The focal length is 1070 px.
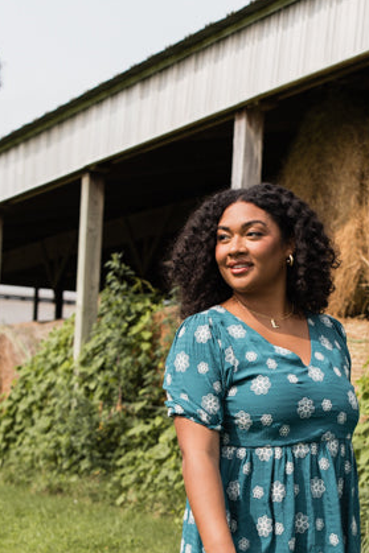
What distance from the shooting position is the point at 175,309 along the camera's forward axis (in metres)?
9.36

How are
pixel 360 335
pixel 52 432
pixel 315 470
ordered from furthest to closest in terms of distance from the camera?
1. pixel 52 432
2. pixel 360 335
3. pixel 315 470

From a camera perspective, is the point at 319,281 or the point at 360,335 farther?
the point at 360,335

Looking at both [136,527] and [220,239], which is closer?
[220,239]

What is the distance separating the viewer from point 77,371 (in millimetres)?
10049

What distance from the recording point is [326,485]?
2.55 metres

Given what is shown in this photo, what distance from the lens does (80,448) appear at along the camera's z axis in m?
9.66

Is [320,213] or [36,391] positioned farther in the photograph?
[36,391]

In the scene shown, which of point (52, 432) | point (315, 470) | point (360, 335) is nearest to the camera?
point (315, 470)

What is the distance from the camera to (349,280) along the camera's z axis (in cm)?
743

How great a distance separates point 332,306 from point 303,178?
37.4 inches

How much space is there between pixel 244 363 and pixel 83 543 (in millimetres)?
4683

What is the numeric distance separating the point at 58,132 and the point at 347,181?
4.51 meters

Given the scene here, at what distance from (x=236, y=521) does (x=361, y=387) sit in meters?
4.19

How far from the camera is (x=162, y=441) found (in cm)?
854

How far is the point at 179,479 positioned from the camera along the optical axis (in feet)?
26.5

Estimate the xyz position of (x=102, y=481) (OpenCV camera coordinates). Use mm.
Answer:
(-719, 1791, 9304)

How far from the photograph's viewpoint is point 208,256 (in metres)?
2.85

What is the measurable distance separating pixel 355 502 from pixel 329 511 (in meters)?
0.12

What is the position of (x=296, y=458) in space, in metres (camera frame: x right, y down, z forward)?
(0.27, 0.44, 2.54)

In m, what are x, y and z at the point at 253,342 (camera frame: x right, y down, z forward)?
(0.17, 0.16, 2.62)

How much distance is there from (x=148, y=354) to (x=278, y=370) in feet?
23.2

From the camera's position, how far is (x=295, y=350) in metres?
2.70
